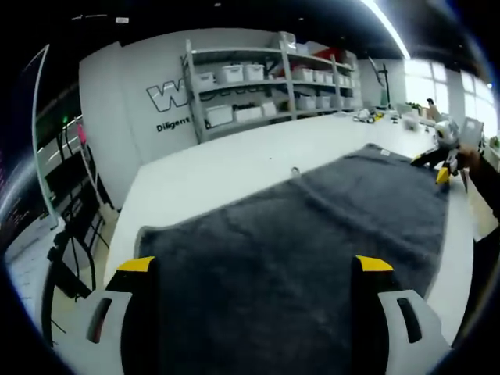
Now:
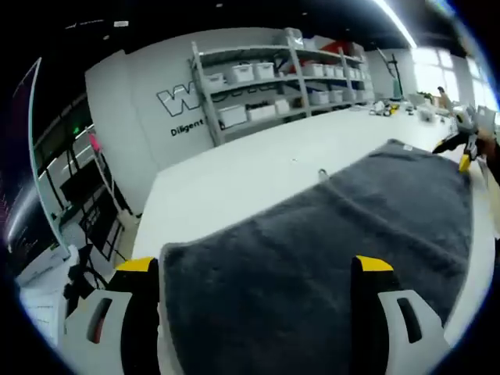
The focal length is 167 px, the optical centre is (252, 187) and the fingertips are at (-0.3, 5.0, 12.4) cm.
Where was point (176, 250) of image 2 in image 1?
[151, 233]
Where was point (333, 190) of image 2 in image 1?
[303, 185]
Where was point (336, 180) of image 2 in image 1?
[307, 178]
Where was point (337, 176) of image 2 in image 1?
[309, 174]
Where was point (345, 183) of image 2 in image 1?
[316, 181]
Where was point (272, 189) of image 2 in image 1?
[246, 183]
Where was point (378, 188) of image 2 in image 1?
[349, 187]
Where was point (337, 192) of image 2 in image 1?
[306, 187]
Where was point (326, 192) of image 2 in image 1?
[294, 187]
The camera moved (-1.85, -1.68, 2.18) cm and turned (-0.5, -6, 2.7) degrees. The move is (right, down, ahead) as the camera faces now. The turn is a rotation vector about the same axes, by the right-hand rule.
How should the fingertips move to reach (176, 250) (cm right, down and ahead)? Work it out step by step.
In image 1: (151, 233)
Lens distortion: significant, but it mostly cancels in the depth
Without the rotation = (151, 233) rotated by (0.5, 6, -2.7) degrees = (176, 233)
Shift in y = 233 - 250 = -17 px
Pixels from centre = 233 - 187 = 46 px
Depth = (focal length * move down - pixels from centre * move ahead) / shift = (167 * (-1.68) - 46 * 2.18) / (-17) = (-280.56 - 100.28) / (-17) = -380.84 / (-17) = 22.4 cm
Right of the camera ~ -11.8 cm
Down from the camera ~ 9.7 cm
Offset = (right, down, depth) - fingertips = (-11.8, 9.7, 22.4) - (-0.3, 5.0, 12.4) = (-11.5, 4.7, 10.0) cm
Between the fingers? no
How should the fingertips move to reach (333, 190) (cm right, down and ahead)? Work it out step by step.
In image 1: (303, 185)
Lens distortion: too large to triangulate
Depth ~ 27.6 cm
Right of the camera ~ 14.7 cm
Down from the camera ~ 0.5 cm
Offset = (right, down, depth) - fingertips = (14.7, 0.5, 27.6) - (-0.3, 5.0, 12.4) = (15.0, -4.5, 15.2) cm
Between the fingers? no
